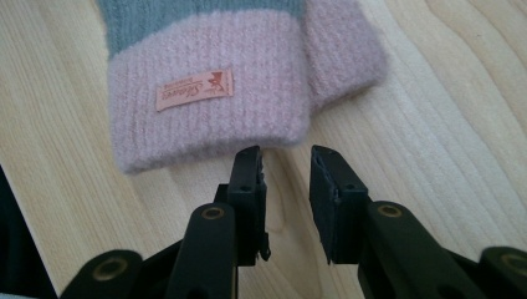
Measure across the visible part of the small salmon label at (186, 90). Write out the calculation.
True size ≈ 3.0 cm
Edges: (157, 97), (231, 80)
Size in pixels = √((231 - 157)² + (97 - 80)²) = 76 px
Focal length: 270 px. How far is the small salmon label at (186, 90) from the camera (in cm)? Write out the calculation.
Depth = focal length × true size / size in pixels = 270 × 3.0 / 76 = 10.7 cm
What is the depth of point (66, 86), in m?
0.140
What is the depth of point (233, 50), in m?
0.102
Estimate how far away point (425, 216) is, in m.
0.121
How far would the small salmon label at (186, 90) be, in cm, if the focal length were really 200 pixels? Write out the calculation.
Depth = focal length × true size / size in pixels = 200 × 3.0 / 76 = 7.9 cm
